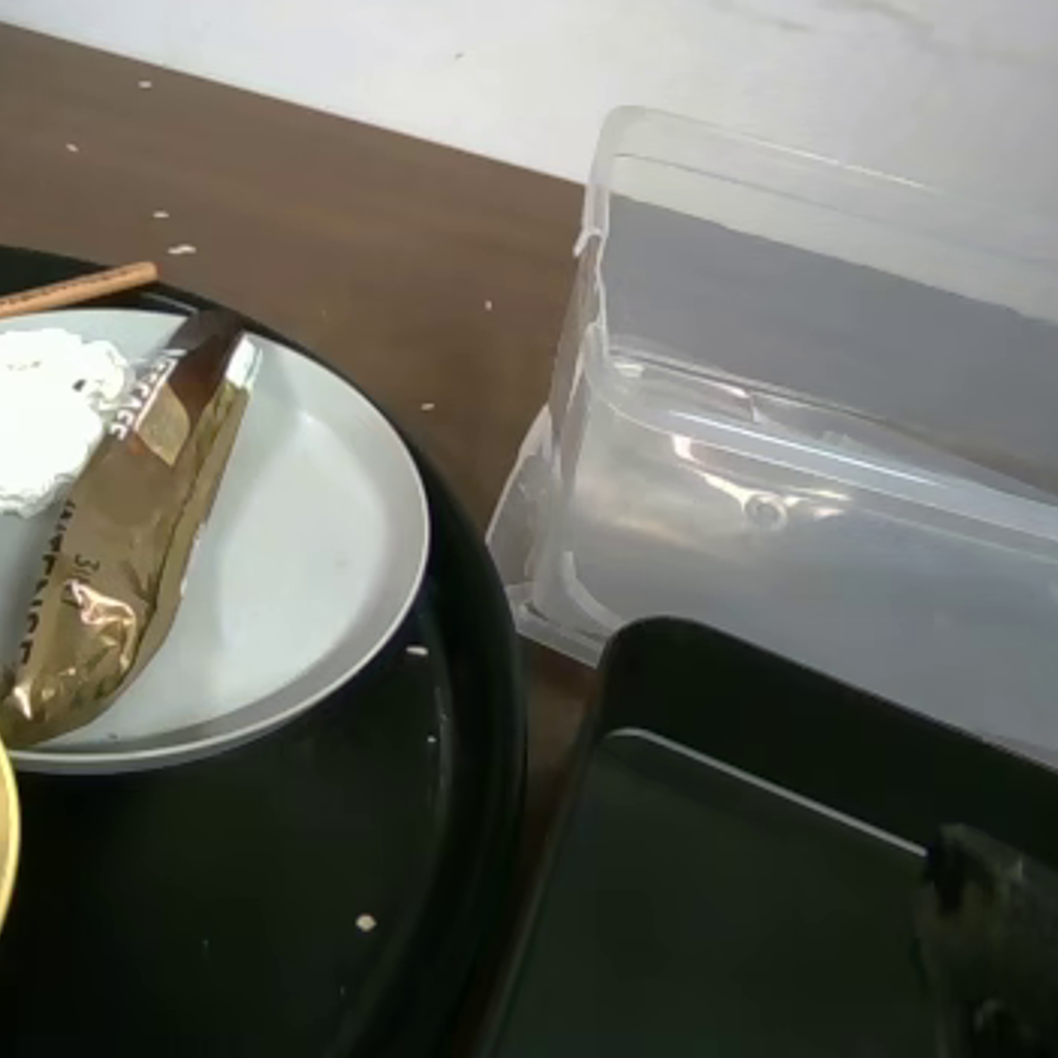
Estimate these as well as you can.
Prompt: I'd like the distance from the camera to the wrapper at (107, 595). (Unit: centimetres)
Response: approx. 24.9 cm

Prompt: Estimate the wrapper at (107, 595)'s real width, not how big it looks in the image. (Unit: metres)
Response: approx. 0.036 m

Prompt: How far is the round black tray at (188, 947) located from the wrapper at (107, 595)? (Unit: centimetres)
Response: approx. 8.7 cm

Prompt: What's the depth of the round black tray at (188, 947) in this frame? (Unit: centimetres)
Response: approx. 22.0 cm

